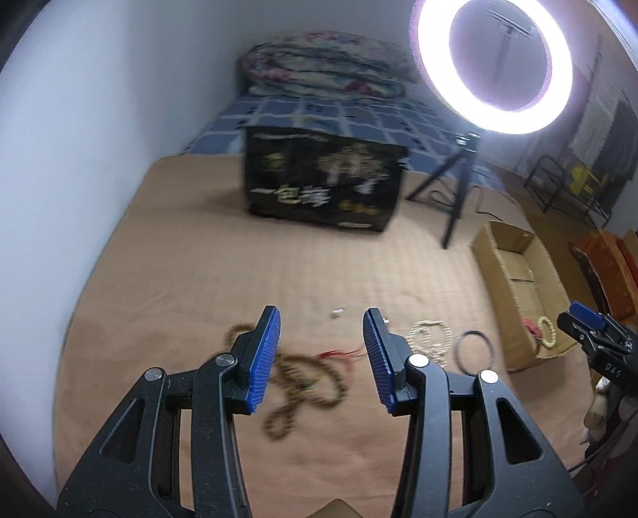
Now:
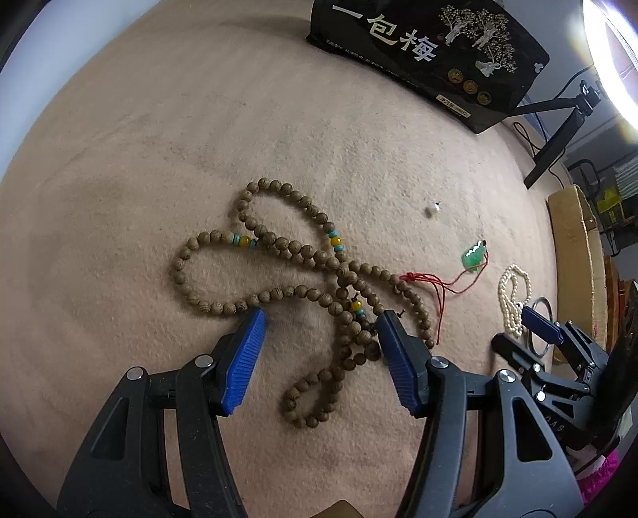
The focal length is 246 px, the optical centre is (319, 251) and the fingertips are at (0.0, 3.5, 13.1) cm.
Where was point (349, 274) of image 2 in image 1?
[283, 363]
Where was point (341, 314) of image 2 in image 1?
[284, 383]
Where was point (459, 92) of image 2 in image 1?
[354, 213]
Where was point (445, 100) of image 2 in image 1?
[346, 223]
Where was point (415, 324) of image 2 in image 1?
[334, 379]
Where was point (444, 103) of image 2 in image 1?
[347, 226]
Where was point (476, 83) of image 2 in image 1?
[362, 203]
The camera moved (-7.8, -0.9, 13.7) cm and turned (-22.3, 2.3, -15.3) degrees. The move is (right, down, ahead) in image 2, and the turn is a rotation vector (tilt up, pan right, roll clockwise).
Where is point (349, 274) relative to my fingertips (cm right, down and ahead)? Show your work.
Same point in image 1: (283, 363)
Lens distortion: too large to triangulate
Depth ≈ 12.7 cm
Right of the camera = (x - centre x) * depth / focal length = (349 - 319) * 12.7 / 246 = 1.5 cm
Down from the camera = (y - centre y) * depth / focal length = (274 - 251) * 12.7 / 246 = 1.2 cm
Offset = (right, down, depth) - fingertips = (1.5, 1.2, 12.7) - (0.0, 3.5, 13.1) = (1.5, -2.3, -0.4) cm
Between the fingers? no
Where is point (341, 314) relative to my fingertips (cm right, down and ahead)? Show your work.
Same point in image 1: (284, 383)
Lens distortion: too large to triangulate
Depth ≈ 12.4 cm
Right of the camera = (x - centre x) * depth / focal length = (341 - 319) * 12.4 / 246 = 1.1 cm
Down from the camera = (y - centre y) * depth / focal length = (314 - 251) * 12.4 / 246 = 3.2 cm
Offset = (right, down, depth) - fingertips = (1.1, 3.2, 12.4) - (0.0, 3.5, 13.1) = (1.1, -0.3, -0.7) cm
Between the fingers? yes
